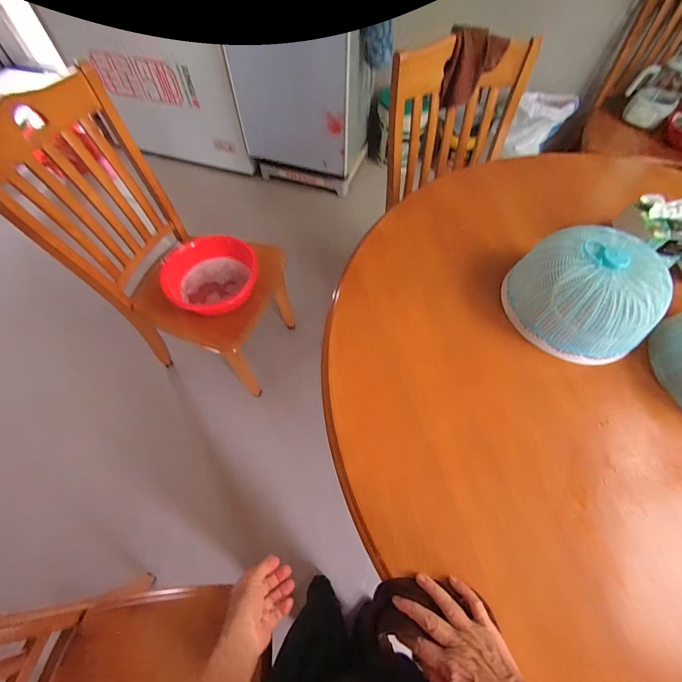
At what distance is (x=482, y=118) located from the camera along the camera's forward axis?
41.22 inches

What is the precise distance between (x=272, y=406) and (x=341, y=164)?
1.23 meters

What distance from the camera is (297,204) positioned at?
78.62 inches

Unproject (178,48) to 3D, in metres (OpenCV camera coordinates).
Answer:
(-0.753, -1.340, 1.585)

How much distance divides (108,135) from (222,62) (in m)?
0.99

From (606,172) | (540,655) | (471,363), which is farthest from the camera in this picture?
(606,172)

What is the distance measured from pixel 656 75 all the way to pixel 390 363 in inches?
73.21

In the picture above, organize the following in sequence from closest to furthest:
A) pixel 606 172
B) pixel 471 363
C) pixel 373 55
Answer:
pixel 471 363 → pixel 606 172 → pixel 373 55

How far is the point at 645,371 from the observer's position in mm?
566

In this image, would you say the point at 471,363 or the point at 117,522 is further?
the point at 117,522

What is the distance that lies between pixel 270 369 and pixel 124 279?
61.4 centimetres

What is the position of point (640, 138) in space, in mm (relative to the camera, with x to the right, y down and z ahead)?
(1323, -887, 1506)

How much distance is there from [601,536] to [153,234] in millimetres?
1323

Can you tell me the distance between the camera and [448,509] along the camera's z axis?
46.5 centimetres

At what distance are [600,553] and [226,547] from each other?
112.1 cm

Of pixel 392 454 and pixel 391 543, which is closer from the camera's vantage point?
pixel 391 543

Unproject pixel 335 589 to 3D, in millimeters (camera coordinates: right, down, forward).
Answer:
(-17, 812, 1032)

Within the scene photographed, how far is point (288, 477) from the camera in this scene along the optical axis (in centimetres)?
124.0

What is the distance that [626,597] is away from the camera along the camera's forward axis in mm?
422

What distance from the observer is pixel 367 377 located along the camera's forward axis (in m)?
0.57

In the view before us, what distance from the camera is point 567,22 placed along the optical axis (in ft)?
5.13

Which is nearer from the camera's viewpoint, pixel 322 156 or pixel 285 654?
pixel 285 654

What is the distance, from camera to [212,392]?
53.30 inches
